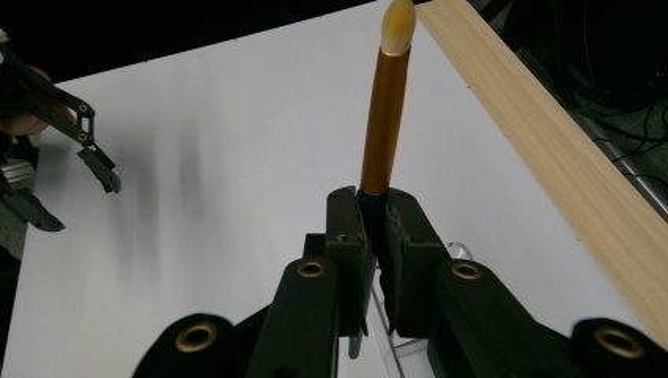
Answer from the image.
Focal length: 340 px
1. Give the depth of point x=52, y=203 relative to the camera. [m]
Somewhere near 0.367 metres.
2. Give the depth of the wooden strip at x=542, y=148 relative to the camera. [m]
Somewhere near 0.384 metres.
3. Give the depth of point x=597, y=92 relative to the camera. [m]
Somewhere near 1.389 metres.
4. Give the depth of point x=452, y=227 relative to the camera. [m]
Somewhere near 0.316 metres.
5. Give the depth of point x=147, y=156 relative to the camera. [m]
Somewhere near 0.388 metres.
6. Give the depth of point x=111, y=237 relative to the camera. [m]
Somewhere near 0.340 metres.
